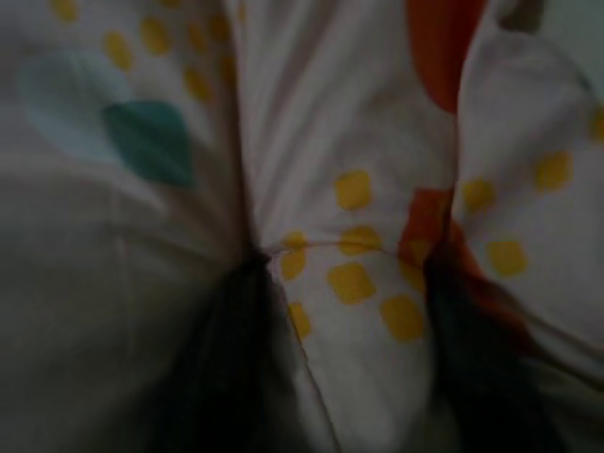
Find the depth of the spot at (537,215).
approximately 8.2 centimetres

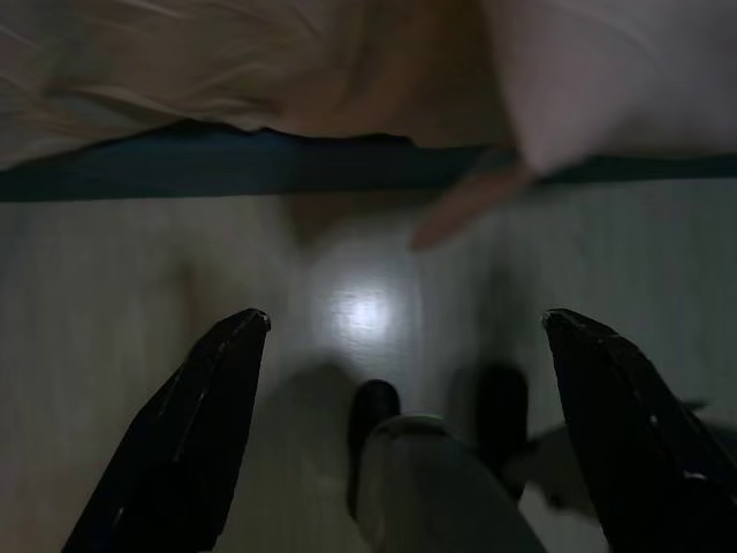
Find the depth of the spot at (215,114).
approximately 28.5 centimetres

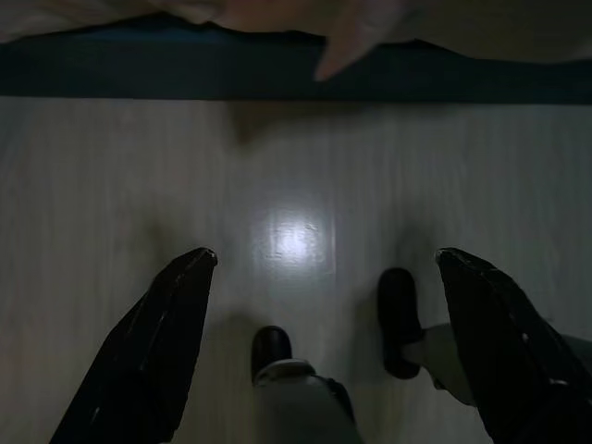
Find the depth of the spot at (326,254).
approximately 65.9 centimetres

